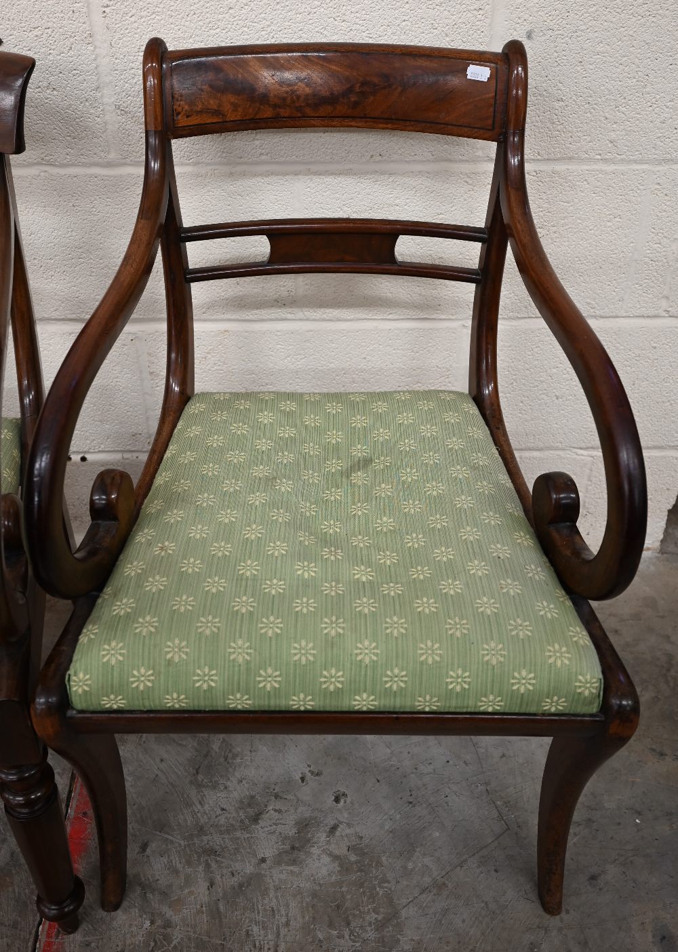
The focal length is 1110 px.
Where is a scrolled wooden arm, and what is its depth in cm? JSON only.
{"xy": [595, 388], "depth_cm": 105.2}
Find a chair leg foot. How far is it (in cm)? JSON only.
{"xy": [564, 803], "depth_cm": 118.1}
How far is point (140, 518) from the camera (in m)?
1.175
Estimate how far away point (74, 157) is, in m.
1.441
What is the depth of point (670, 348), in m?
1.631
